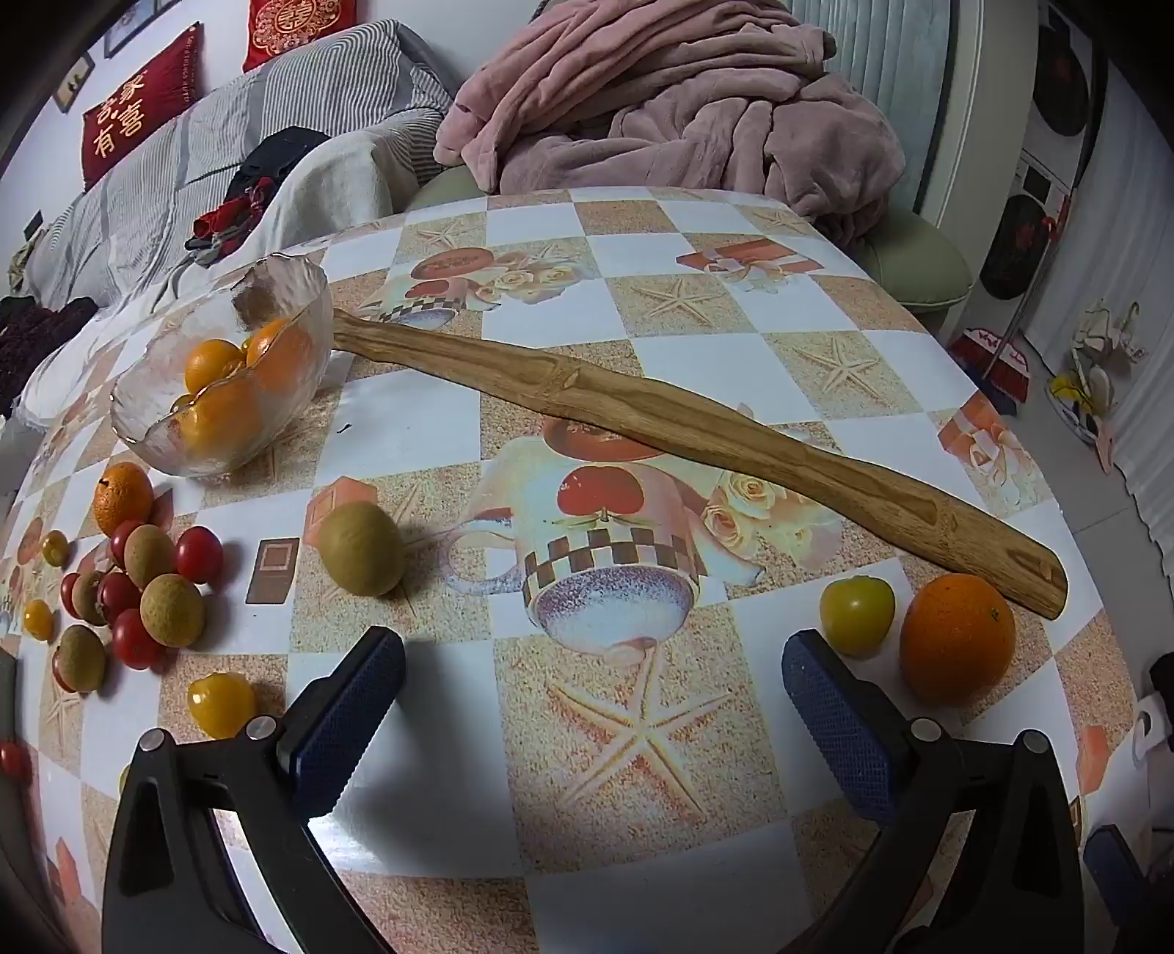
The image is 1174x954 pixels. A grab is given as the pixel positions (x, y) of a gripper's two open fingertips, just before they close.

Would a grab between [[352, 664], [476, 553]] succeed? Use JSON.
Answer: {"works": false, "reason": "misses"}

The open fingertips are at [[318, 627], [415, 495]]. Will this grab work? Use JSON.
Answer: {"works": true}

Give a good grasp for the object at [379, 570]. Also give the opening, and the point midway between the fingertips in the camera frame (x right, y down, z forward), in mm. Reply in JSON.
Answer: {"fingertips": [[316, 613], [429, 511]], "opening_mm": 47, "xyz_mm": [-65, 18, 122]}

